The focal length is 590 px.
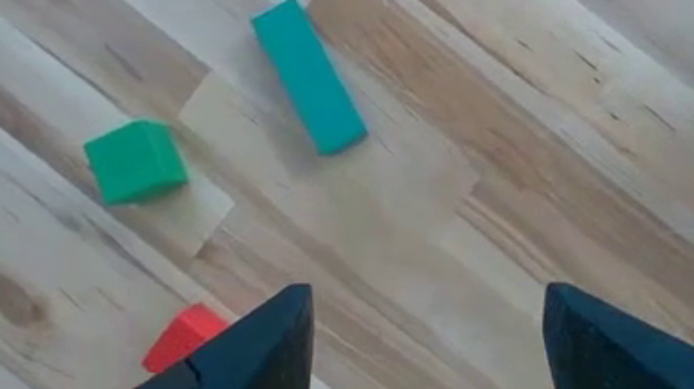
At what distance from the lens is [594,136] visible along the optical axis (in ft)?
0.93

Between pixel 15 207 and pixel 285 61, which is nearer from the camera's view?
pixel 285 61

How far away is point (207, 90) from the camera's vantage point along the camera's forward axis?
0.30m

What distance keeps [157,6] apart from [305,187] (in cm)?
11.7

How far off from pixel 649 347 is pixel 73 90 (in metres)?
0.30

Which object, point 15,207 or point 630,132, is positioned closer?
point 630,132

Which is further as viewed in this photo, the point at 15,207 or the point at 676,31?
the point at 15,207

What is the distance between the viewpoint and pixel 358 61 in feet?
0.96

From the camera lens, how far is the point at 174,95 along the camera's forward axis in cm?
29.9

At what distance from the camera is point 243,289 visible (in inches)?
11.64

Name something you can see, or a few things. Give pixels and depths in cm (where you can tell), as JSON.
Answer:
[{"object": "green bar", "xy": [309, 73], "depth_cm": 28.1}, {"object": "red block", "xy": [189, 338]}, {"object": "green cube", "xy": [136, 165], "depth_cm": 27.1}]

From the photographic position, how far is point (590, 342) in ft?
0.27

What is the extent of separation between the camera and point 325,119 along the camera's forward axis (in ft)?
0.92

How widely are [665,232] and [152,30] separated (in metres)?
0.27

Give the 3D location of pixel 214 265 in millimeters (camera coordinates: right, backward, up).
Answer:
(-65, -297, -35)

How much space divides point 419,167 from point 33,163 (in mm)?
193

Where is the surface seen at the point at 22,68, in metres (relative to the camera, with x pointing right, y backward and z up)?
(-0.163, -0.305, 0.063)

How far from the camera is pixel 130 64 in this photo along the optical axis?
30.1 cm
